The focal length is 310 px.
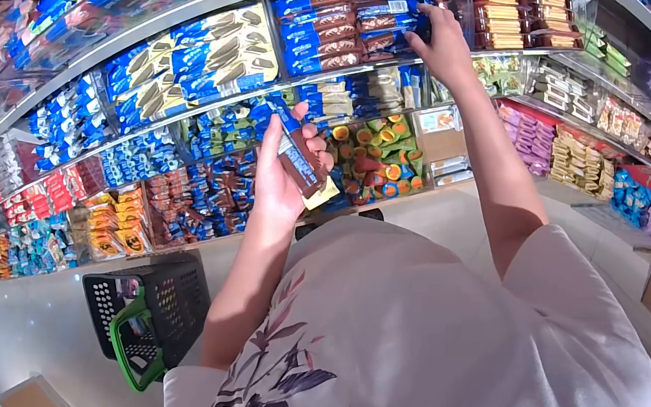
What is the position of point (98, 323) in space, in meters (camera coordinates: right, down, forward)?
(-0.961, 0.516, 0.967)

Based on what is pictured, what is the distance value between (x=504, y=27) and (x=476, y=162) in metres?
0.266

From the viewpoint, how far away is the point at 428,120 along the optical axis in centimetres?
90.0

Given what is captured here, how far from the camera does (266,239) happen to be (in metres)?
0.364

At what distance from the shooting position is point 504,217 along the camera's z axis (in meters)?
0.322

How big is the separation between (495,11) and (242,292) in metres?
0.573

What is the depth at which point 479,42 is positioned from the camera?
0.397 meters

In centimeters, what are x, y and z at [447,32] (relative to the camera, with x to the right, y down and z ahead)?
(16.2, -22.5, 33.9)

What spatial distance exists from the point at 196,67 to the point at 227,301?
0.322 metres

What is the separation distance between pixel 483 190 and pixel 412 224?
1.049 metres

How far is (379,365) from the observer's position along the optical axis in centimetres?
17.9

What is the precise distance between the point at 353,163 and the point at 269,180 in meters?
0.595

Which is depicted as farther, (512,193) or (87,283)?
(87,283)

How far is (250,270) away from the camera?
1.189 feet

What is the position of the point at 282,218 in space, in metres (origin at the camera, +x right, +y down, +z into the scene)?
(-0.051, 0.019, 0.368)

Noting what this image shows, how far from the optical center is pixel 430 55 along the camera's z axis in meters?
0.353

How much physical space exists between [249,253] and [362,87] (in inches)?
19.22

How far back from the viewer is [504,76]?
645mm

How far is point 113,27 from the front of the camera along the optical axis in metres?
0.240
